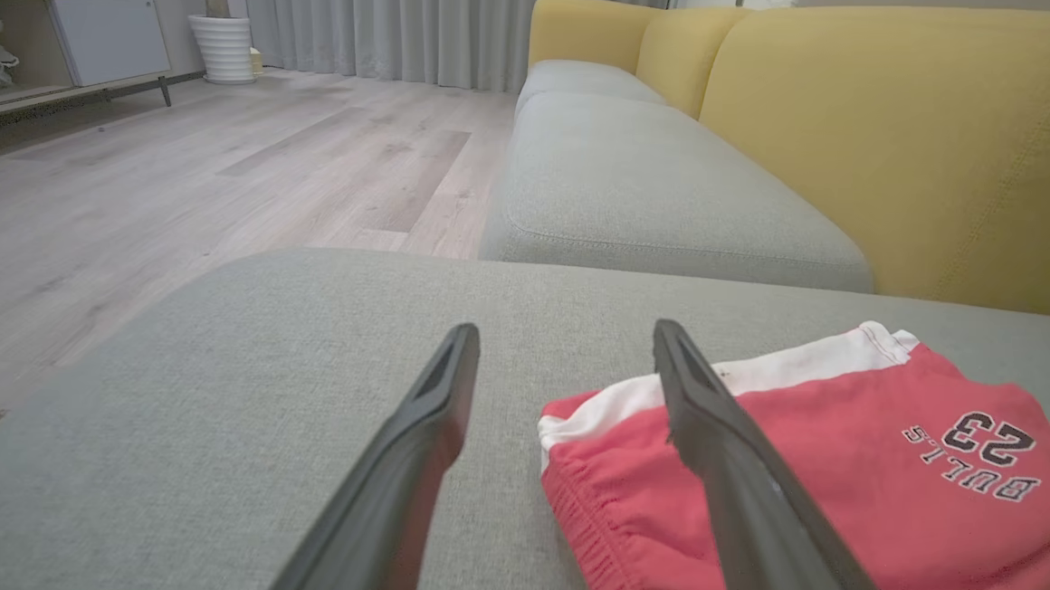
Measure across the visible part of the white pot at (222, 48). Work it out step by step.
True size ≈ 27.2 cm
Edges: (201, 50), (249, 47)
Size in pixels = √((249 - 201)² + (50 - 47)²) = 48 px
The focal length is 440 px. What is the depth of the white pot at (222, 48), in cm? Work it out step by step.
Depth = focal length · true size / size in pixels = 440 · 27.2 / 48 = 249.3 cm
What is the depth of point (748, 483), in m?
0.06
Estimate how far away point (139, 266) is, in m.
0.96
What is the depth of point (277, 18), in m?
3.16
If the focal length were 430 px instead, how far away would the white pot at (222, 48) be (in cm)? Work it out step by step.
Depth = focal length · true size / size in pixels = 430 · 27.2 / 48 = 243.7 cm
